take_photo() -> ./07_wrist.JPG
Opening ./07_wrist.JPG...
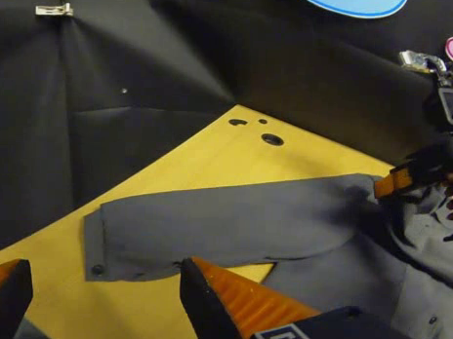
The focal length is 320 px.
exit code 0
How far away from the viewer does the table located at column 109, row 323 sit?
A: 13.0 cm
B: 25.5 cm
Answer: B: 25.5 cm
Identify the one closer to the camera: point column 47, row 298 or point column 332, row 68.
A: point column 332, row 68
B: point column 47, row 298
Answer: B: point column 47, row 298
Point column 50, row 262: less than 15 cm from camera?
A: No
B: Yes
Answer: A: No
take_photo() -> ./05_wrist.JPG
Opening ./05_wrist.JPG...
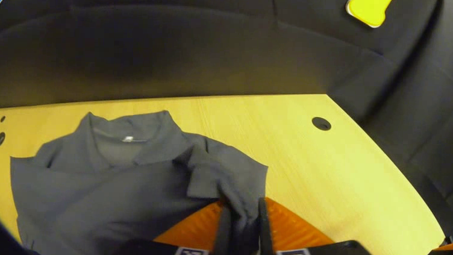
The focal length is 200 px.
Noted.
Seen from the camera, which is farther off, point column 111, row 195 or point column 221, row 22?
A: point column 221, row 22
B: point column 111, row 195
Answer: A: point column 221, row 22
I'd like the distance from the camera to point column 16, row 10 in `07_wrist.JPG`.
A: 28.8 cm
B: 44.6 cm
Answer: B: 44.6 cm
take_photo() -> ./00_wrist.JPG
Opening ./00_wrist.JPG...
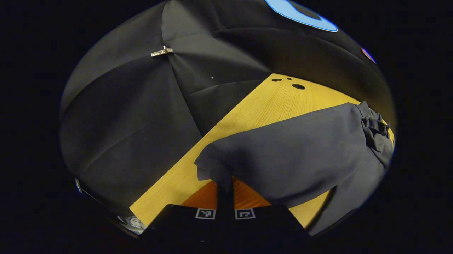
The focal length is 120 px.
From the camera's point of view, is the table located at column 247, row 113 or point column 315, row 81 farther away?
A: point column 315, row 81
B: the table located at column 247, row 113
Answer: A: point column 315, row 81
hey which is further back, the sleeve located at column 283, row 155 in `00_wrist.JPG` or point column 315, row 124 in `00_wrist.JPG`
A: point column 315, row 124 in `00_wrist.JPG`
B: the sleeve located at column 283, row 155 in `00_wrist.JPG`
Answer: A: point column 315, row 124 in `00_wrist.JPG`
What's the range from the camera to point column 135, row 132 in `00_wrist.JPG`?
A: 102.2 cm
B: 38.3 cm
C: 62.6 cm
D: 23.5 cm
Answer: B: 38.3 cm
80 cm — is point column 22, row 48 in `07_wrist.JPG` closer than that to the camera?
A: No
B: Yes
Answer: B: Yes
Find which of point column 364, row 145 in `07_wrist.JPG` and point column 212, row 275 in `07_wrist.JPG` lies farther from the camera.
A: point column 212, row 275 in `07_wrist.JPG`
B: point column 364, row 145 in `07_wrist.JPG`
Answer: B: point column 364, row 145 in `07_wrist.JPG`
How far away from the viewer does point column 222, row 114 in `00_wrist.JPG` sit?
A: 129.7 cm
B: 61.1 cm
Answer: B: 61.1 cm
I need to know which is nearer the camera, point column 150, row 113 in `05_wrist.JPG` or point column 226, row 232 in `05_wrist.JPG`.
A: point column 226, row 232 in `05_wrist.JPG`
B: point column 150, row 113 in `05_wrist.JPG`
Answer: A: point column 226, row 232 in `05_wrist.JPG`
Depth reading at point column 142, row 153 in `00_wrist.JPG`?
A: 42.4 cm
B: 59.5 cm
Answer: A: 42.4 cm
